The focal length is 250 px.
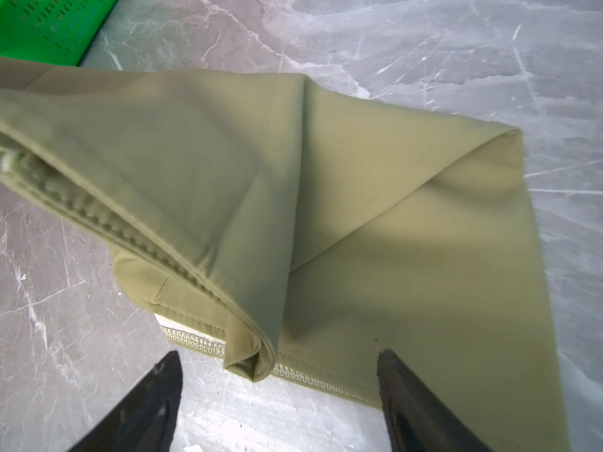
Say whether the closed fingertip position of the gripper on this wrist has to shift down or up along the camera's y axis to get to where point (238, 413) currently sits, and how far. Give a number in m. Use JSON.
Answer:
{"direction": "down", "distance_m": 0.065}

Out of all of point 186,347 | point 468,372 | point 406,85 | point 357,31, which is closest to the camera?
point 468,372

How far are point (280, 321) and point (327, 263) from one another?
2.10 inches

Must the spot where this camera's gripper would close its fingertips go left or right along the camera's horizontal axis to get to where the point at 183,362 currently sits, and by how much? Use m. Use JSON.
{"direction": "left", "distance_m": 0.077}

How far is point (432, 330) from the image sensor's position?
14.2 centimetres

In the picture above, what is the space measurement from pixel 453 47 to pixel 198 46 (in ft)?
0.796

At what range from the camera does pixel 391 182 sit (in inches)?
6.43

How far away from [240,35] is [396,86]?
168 mm

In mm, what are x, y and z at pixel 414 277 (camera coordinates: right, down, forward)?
(62, 27, 149)

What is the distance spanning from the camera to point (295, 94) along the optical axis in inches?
7.57

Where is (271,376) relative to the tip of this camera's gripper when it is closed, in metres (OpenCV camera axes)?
(-0.010, 0.043, 0.069)

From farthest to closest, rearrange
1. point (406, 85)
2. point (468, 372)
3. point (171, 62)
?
1. point (171, 62)
2. point (406, 85)
3. point (468, 372)

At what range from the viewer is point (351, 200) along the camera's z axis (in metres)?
0.165

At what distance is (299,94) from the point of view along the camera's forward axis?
0.193 m

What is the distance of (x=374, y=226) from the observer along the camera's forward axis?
0.159m

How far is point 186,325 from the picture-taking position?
0.161m

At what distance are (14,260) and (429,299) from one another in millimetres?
398

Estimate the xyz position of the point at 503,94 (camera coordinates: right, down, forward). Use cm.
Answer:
(13.1, -8.1, 17.6)

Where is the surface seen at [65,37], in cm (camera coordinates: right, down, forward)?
(-29.7, -22.1, 28.5)

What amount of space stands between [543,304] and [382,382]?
104 millimetres

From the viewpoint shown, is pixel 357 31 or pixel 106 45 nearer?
pixel 357 31

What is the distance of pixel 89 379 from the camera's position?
194 mm

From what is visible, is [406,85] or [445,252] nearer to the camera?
[445,252]

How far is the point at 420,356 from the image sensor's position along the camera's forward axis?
0.461 ft

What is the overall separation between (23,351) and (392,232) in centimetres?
33.6

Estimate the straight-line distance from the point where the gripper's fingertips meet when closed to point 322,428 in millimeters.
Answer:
86
